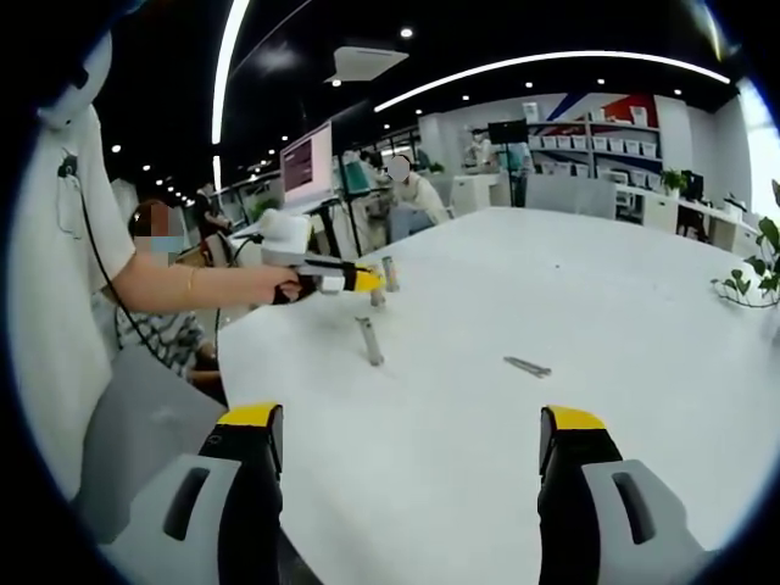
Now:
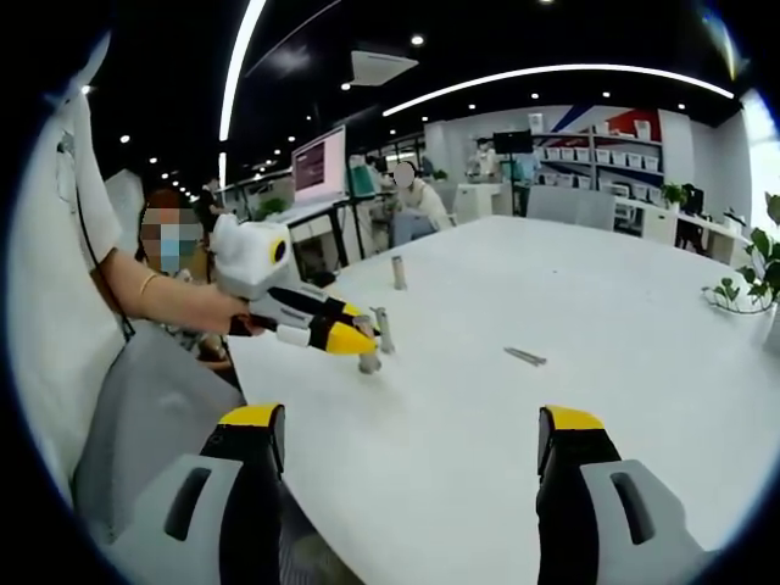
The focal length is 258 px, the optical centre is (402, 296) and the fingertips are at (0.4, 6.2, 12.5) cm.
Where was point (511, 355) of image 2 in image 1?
[512, 365]
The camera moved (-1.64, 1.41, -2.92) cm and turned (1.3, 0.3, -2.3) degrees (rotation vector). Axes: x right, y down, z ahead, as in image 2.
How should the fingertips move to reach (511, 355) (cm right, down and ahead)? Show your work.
Match in image 1: (512, 365)
Lens distortion: small
Without the rotation = (512, 365) rotated by (-1.3, -0.3, 2.3) degrees = (508, 376)
Shift in y = 376 - 355 = 21 px
Pixels from centre = 376 - 296 = 80 px
Depth = (focal length * move down - pixels from centre * move ahead) / shift = (258 * 1.41 - 80 * (-2.92)) / 21 = (363.78 - (-233.6)) / 21 = 597.38 / 21 = 28.4 cm
Right of the camera: about 13.1 cm
Down from the camera: about 7.2 cm
Offset = (right, down, depth) - fingertips = (13.1, 7.2, 28.4) - (0.4, 6.2, 12.5) = (12.7, 1.0, 15.9) cm
Is that point where the fingertips would close? no
